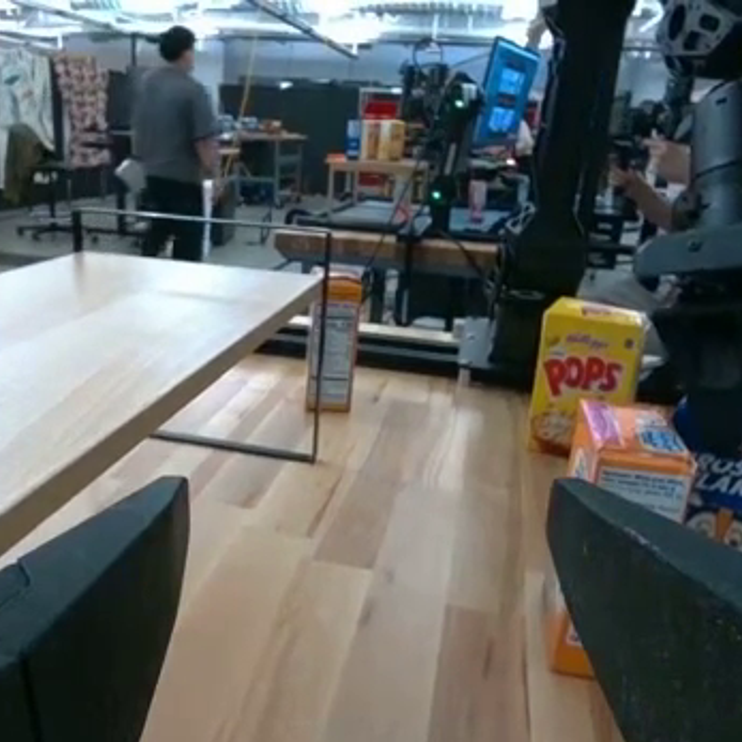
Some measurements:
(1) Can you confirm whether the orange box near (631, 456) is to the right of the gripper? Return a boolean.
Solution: True
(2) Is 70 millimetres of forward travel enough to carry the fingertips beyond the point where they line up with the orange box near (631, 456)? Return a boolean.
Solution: False
